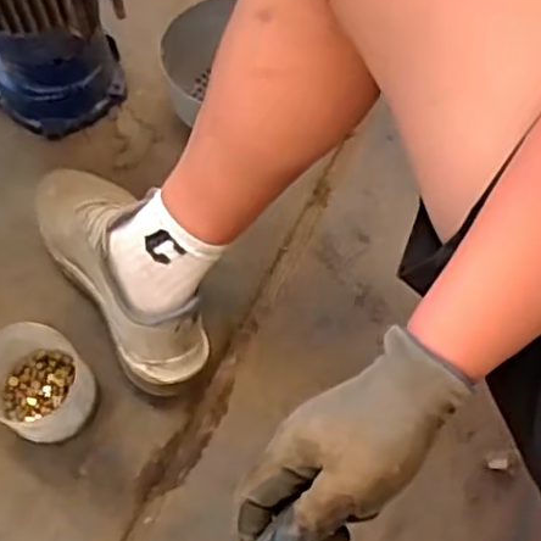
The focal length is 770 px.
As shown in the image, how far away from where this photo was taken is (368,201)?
104.7cm

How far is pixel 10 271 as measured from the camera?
985mm

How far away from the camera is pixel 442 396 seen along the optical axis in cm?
45.3

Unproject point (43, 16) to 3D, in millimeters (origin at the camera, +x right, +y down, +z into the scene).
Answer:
(-255, -284, 882)

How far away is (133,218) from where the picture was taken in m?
0.807

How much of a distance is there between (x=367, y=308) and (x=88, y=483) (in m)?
0.392

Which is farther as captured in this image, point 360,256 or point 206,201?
point 360,256

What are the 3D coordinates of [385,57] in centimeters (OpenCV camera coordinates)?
(8.8, -16.0, 59.1)

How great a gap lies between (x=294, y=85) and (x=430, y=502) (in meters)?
0.504

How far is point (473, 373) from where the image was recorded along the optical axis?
45.9 centimetres

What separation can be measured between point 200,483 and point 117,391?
147 mm

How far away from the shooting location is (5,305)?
96.0 cm

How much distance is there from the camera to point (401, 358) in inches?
18.01

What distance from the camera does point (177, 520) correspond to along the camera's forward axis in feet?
2.741

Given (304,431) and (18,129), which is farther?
(18,129)

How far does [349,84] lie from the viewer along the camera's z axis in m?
0.624

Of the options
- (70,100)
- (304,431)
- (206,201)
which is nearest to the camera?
(304,431)

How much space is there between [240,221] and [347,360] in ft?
0.879

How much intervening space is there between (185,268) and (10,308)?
0.965ft

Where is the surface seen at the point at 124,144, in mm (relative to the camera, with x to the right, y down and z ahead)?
(-197, -170, 1055)

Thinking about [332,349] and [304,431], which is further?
[332,349]

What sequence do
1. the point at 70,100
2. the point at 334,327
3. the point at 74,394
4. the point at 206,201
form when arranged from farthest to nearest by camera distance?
the point at 70,100, the point at 334,327, the point at 74,394, the point at 206,201

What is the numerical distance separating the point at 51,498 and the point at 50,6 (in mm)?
551
